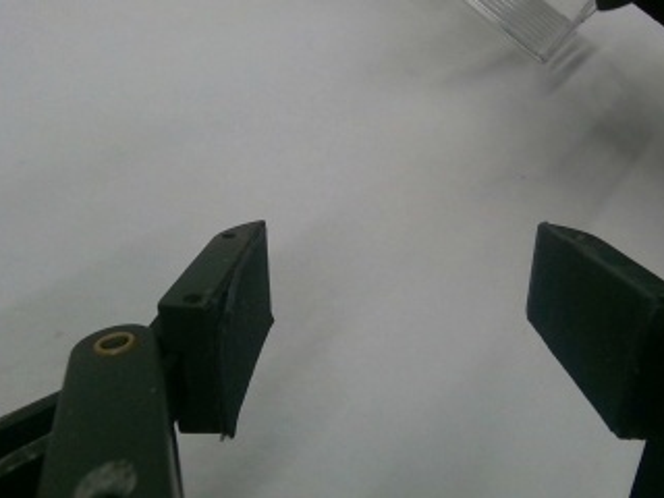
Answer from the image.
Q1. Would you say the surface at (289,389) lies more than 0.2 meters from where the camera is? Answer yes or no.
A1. no

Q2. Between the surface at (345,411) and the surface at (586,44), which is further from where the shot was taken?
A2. the surface at (586,44)

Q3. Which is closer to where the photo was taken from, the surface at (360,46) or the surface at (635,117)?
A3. the surface at (360,46)

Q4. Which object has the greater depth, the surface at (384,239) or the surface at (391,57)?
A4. the surface at (391,57)

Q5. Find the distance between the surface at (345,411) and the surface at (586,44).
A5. 0.375 meters

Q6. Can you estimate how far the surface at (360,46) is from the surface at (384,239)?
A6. 0.132 meters

